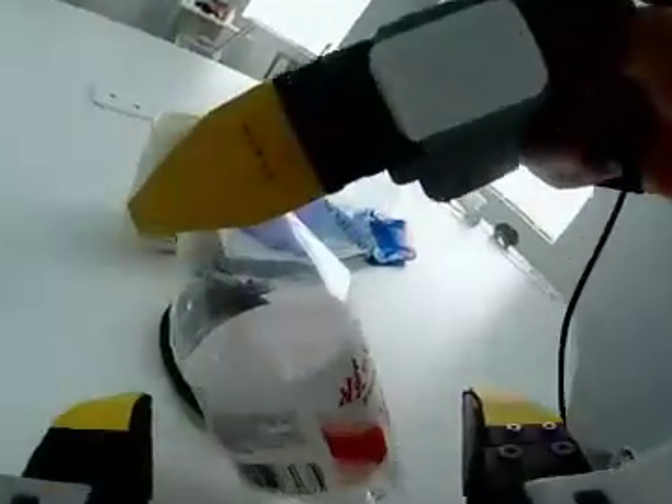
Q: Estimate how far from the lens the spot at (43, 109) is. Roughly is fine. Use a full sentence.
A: Judging by eye, the spot at (43, 109) is 27 cm from the camera.
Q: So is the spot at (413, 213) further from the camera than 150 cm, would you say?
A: No
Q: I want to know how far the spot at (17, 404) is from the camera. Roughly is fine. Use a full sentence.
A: The spot at (17, 404) has a depth from the camera of 11 cm.
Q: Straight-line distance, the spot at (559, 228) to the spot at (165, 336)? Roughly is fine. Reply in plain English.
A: Straight-line distance, the spot at (559, 228) to the spot at (165, 336): 244 cm.
